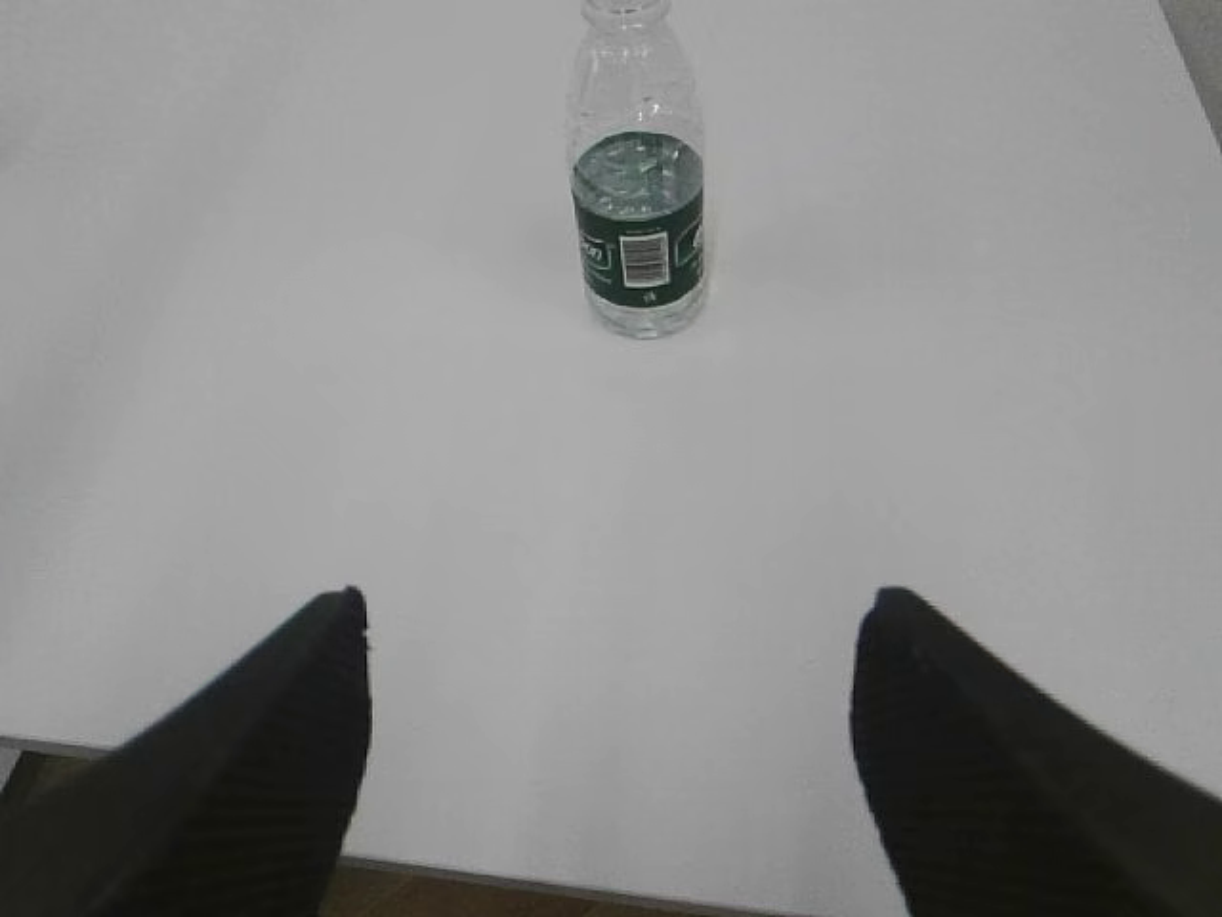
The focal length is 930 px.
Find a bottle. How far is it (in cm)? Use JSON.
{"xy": [634, 106], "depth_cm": 36.7}
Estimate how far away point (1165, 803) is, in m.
0.07
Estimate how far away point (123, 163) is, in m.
0.58
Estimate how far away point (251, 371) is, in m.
0.47
